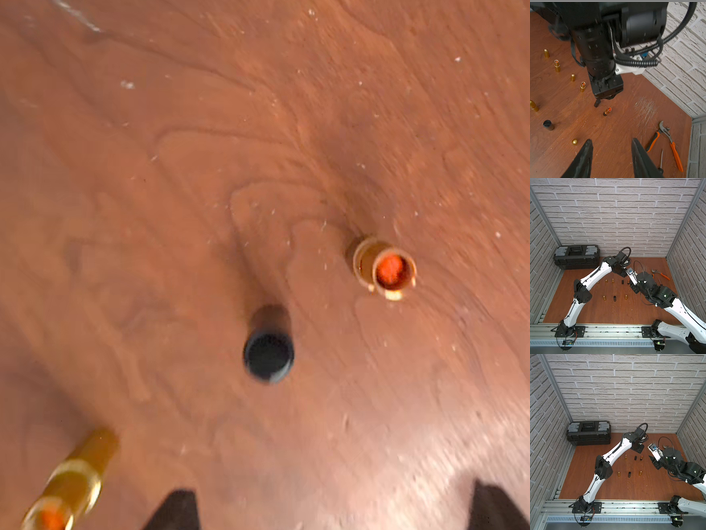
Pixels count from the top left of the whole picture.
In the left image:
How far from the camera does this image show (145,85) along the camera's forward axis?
0.253 meters

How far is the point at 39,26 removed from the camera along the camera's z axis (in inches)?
9.92

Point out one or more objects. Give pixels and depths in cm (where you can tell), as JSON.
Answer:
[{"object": "cap", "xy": [270, 348], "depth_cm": 21.9}, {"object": "lipstick", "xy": [382, 268]}]

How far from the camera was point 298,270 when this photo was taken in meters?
0.260

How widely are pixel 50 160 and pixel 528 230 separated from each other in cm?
22.9

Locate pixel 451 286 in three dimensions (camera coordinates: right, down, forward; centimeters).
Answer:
(9.2, 1.0, 25.8)

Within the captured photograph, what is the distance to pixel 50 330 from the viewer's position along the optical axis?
0.267 meters

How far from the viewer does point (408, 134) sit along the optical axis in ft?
0.821

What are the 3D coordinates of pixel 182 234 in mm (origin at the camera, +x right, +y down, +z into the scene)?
(-36, -14, 260)

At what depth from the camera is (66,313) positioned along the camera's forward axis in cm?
26.6

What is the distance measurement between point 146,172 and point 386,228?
115mm

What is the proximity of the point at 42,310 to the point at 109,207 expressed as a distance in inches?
2.08

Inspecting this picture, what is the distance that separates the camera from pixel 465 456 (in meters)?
0.267

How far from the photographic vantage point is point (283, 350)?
0.219 m

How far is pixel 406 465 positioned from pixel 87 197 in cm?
19.2
